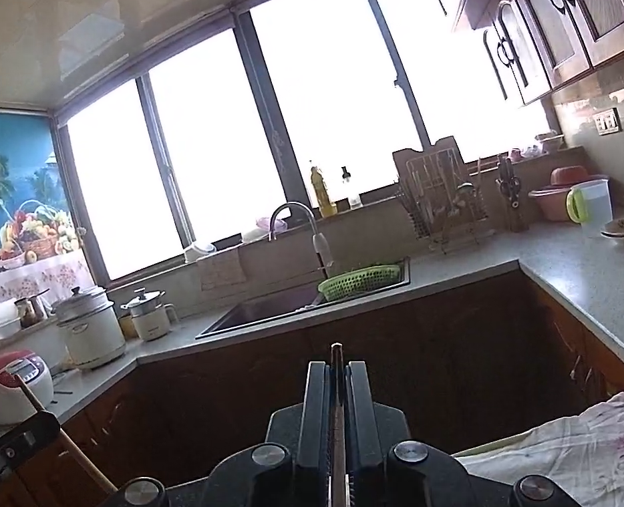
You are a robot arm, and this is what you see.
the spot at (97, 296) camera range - 1.42 meters
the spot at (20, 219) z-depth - 1.67 meters
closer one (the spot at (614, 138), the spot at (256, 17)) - the spot at (614, 138)
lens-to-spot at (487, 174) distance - 1.44 meters
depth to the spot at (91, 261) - 2.09 meters
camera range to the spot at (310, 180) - 1.72 meters
